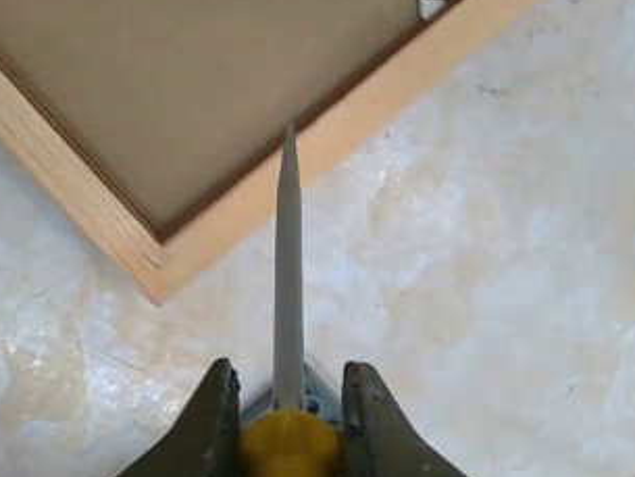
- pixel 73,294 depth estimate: 282 mm
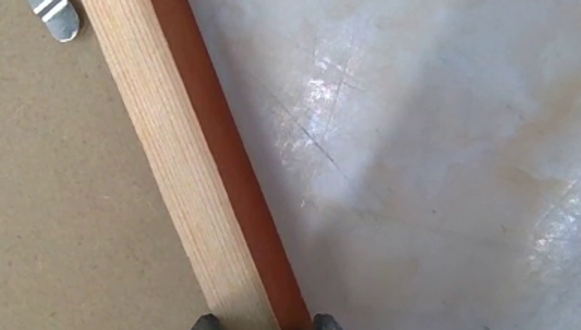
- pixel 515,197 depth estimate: 135 mm
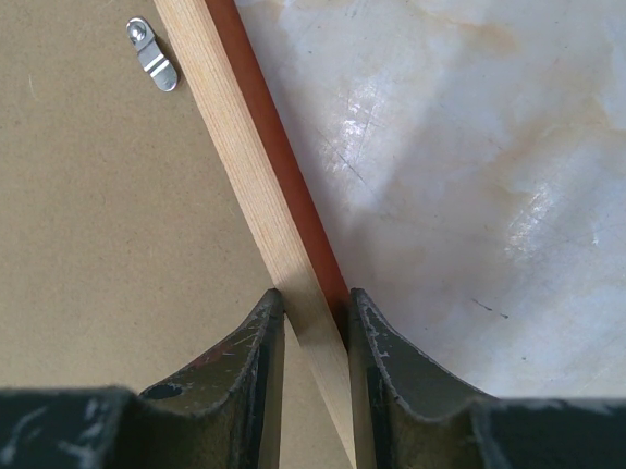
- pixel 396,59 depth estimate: 128 mm
